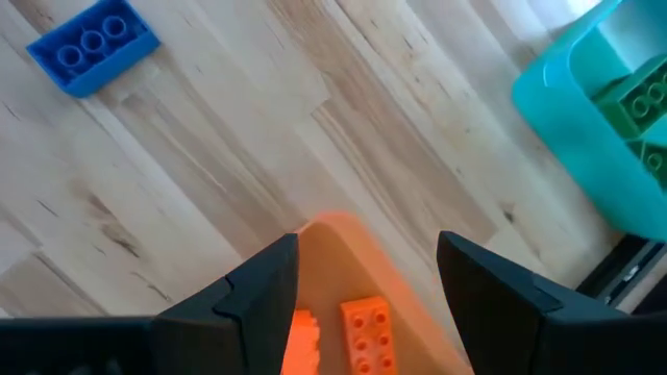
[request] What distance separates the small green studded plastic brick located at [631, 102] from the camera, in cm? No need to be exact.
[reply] About 24 centimeters
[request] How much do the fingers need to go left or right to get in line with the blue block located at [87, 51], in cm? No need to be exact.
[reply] 17 centimeters left
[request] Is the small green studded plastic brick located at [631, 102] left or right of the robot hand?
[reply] Right
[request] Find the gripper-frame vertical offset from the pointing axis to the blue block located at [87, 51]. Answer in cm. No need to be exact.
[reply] 6 centimeters up
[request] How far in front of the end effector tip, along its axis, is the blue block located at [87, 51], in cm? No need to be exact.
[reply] About 13 centimeters
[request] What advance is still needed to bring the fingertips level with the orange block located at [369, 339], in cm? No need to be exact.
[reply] About 9 centimeters
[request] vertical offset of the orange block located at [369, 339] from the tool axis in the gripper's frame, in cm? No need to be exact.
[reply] 13 centimeters down
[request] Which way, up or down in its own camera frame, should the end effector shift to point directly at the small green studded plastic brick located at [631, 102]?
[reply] Up
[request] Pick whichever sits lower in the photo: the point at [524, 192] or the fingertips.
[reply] The fingertips
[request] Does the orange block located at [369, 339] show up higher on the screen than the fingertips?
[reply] No
